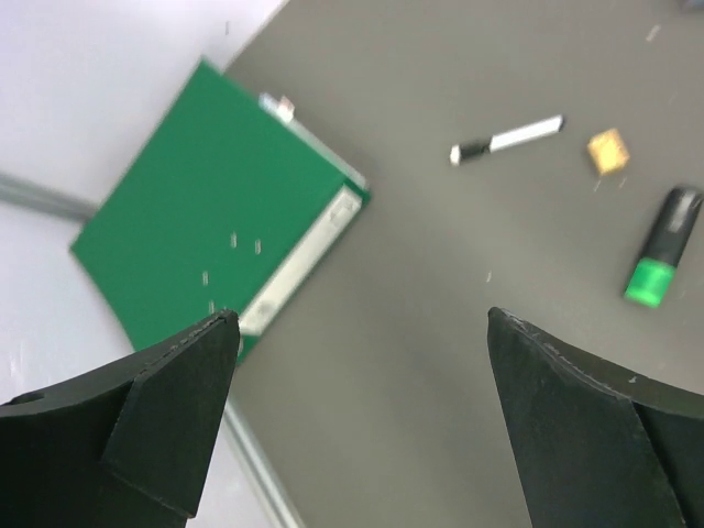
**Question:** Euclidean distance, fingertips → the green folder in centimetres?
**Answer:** About 36.1 cm straight-line.

